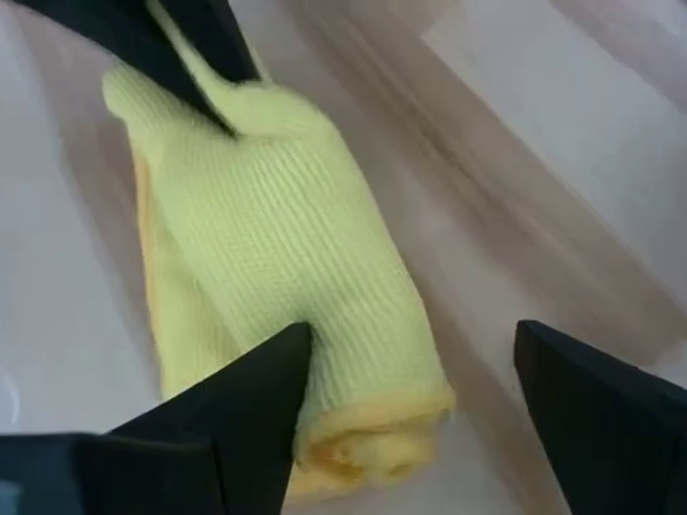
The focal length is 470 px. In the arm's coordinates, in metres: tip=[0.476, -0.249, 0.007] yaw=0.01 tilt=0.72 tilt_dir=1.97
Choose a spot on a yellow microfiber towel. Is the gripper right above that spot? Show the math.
Yellow microfiber towel: pixel (269, 249)
Spot straight below the gripper: (410, 342)
Offset right in the image ≈ -0.034 m
Offset up in the image ≈ 0.023 m
Image right, in the arm's axes = (cos(yaw), sin(yaw)) = (cos(0.01), sin(0.01)) = (1.000, 0.010)
Image up, in the arm's axes = (-sin(yaw), cos(yaw)) = (-0.010, 1.000)
Move = offset right × image right + offset up × image up = -0.034 × (1.000, 0.010) + 0.023 × (-0.010, 1.000) = (-0.034, 0.023) m
New position = tip + move = (0.476, -0.249) + (-0.034, 0.023) = (0.442, -0.226) m
Distance to move = √((-0.034)² + 0.023²) = 0.041 m
Lined up (within 0.02 m)? 0.041 ≥ 0.02, so no
